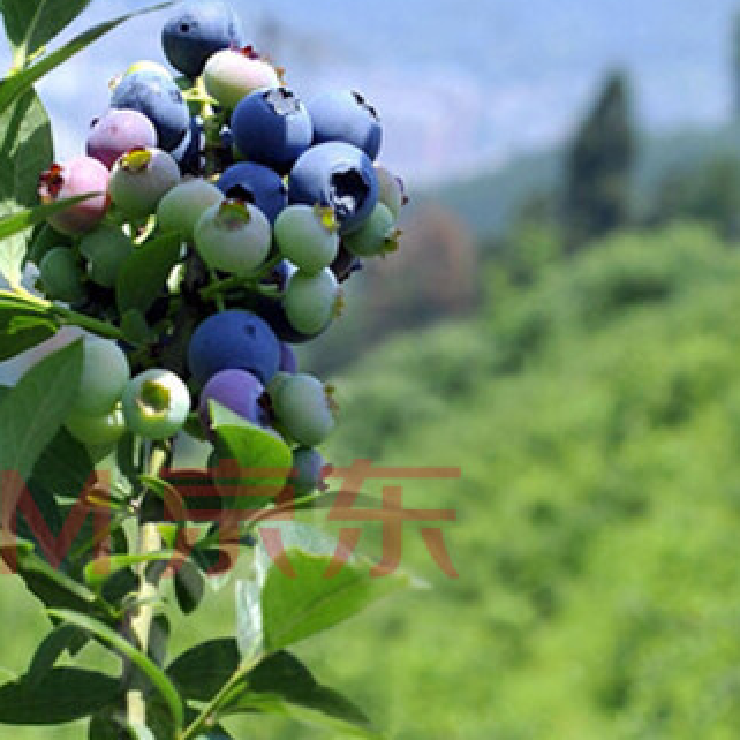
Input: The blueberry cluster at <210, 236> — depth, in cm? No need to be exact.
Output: It's roughly 49 centimeters from the lens.
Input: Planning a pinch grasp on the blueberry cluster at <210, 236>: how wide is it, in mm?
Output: I'd say 59 millimeters.
